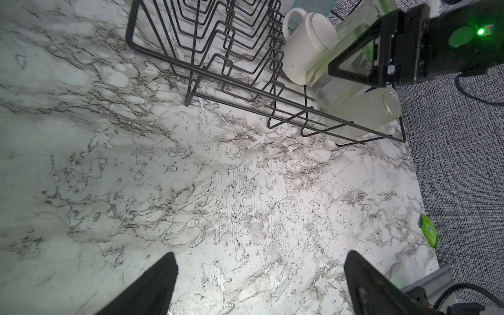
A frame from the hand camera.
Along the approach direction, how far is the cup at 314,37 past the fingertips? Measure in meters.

I'd say 0.259 m.

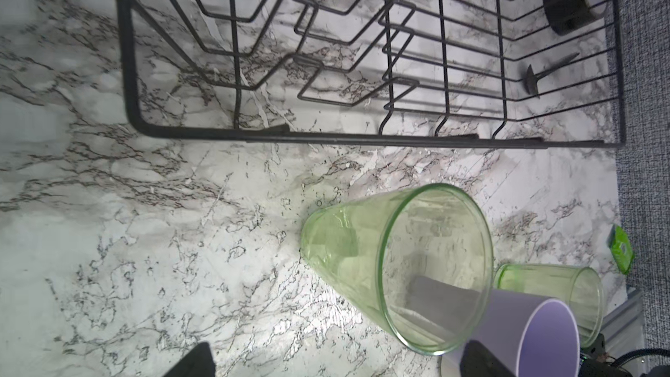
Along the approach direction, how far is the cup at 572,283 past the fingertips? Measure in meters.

I'd say 0.164 m.

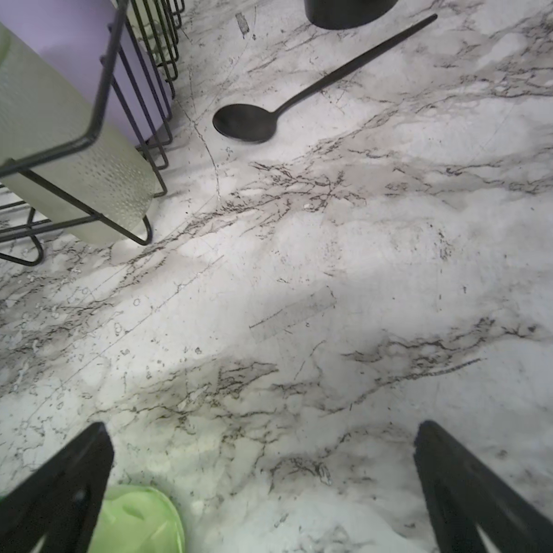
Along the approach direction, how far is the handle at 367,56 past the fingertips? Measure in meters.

I'd say 0.246 m.

